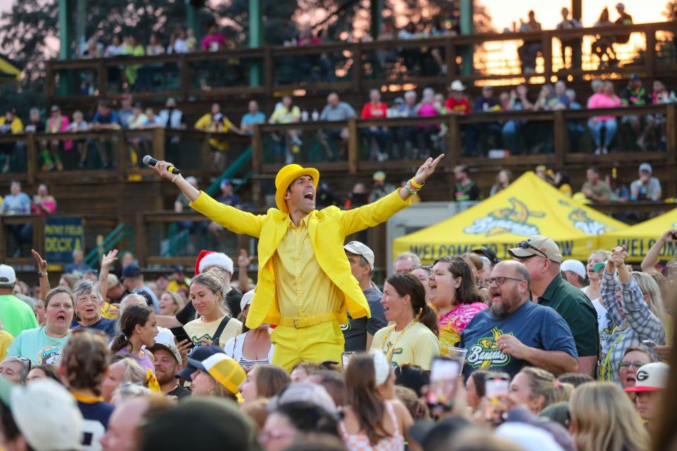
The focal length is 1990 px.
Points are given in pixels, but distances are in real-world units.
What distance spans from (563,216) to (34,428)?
1762cm

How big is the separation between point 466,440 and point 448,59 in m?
33.8

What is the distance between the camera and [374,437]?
8544 millimetres

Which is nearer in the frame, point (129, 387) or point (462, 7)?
point (129, 387)

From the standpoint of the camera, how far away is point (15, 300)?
1748cm

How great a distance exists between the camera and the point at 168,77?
139 feet

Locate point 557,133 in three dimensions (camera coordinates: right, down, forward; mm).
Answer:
(3642, -1531, 33022)

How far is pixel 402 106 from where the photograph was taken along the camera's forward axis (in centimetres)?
3595

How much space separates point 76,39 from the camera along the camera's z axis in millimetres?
57459

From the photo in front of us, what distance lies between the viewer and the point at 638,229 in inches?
927

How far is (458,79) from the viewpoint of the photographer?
1502 inches

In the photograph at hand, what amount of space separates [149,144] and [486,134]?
6.64 m

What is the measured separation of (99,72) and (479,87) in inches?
365

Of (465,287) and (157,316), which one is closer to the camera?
(465,287)

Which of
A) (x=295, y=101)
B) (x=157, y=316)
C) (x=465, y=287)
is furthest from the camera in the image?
(x=295, y=101)

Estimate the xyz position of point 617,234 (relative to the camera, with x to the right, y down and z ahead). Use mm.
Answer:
(3313, 105, 23579)

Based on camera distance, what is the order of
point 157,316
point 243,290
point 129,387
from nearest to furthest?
point 129,387 → point 157,316 → point 243,290

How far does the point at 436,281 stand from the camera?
13855 mm

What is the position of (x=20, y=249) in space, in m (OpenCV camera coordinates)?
(-5.46, 0.40, 34.01)

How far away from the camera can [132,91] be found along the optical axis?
140ft

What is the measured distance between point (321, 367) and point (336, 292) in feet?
5.65

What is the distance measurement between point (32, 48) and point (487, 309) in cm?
6321
